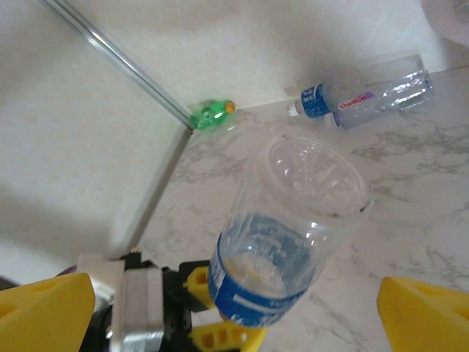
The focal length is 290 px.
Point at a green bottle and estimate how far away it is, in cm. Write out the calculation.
Location: (214, 114)
Opposite edges: (209, 105), (218, 124)
Apparent span = sqrt((218 - 209)^2 + (124 - 105)^2) = 21 px
Real span: about 6.0 cm
Depth = focal length * real span / apparent span = 290 * 6.0 / 21 = 82.9 cm
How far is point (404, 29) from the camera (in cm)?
47.2
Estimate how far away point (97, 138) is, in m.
0.81
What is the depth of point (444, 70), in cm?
51.0
